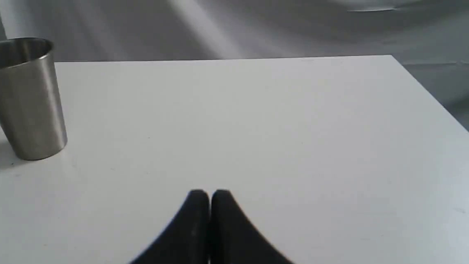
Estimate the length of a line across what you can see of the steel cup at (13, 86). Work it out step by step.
Physical size ~ 13.9 cm
Edges: (6, 40), (24, 159)
Apparent size = sqrt((24 - 6)**2 + (159 - 40)**2) = 120 px
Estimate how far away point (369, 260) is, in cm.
31.4
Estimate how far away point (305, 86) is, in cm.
59.6
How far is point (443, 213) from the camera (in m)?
0.361
